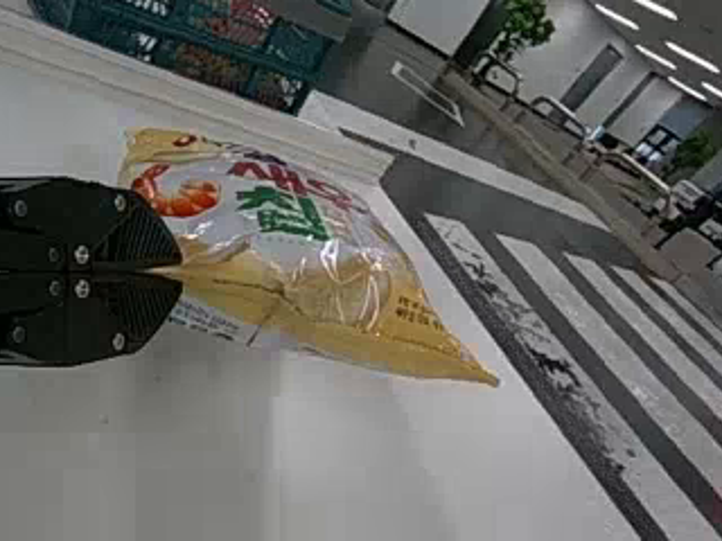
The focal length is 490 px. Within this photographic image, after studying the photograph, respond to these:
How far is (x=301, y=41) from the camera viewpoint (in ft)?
1.903

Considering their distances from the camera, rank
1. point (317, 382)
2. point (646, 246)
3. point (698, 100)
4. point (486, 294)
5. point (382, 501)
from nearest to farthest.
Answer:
point (382, 501) < point (317, 382) < point (486, 294) < point (646, 246) < point (698, 100)

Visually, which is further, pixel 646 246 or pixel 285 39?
pixel 646 246

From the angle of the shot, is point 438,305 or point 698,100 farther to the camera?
point 698,100

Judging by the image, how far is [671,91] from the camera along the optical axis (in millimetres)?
11060

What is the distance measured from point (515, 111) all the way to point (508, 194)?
4588mm

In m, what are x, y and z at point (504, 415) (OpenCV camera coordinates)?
(0.122, 0.125, 0.427)

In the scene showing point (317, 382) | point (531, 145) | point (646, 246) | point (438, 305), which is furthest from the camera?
point (531, 145)

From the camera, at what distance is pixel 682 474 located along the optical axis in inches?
91.00

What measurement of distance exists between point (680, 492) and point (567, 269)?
1888 millimetres

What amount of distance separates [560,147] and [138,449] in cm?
862.8

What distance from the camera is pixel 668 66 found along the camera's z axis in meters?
10.216

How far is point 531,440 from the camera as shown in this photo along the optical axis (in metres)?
0.423

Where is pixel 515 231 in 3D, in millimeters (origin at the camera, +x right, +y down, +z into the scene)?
(1161, -299, 3776)

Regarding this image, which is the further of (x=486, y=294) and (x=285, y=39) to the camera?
(x=486, y=294)

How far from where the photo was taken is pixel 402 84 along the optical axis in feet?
18.714

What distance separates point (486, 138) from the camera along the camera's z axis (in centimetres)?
604.8

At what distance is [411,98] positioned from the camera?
543.8 cm

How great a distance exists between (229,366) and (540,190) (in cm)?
562.4

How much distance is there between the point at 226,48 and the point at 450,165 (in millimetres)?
3799

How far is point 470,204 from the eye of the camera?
12.020 feet

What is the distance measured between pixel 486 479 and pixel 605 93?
12327 mm

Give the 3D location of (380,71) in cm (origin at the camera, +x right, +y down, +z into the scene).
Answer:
(21.0, -227.9, 558.6)
